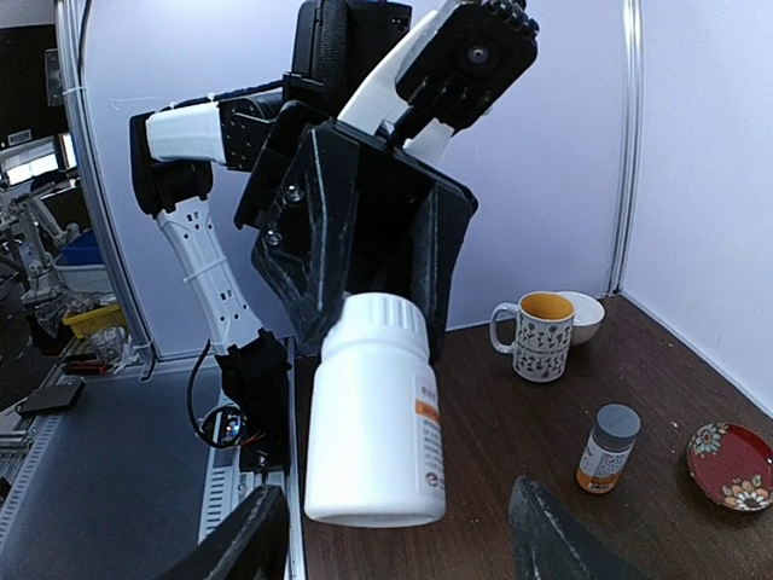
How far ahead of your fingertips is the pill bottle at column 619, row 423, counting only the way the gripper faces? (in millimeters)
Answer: 225 millimeters
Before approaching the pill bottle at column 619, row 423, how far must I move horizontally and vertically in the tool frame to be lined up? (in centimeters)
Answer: right 24.0 centimeters, then down 19.7 centimeters
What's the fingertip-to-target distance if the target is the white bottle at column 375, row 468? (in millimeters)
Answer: 21 millimeters
